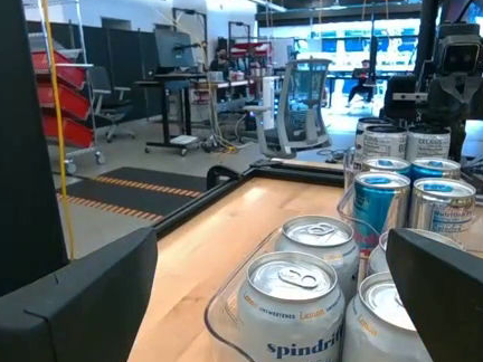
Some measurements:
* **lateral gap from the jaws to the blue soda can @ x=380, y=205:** Right 11.5 cm
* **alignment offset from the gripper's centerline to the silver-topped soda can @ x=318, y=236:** Right 4.0 cm, then down 7.4 cm
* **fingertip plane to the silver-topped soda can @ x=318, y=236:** 13.7 cm
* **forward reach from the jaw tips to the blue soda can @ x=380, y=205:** 21.9 cm
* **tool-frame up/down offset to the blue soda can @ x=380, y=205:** Down 8.6 cm
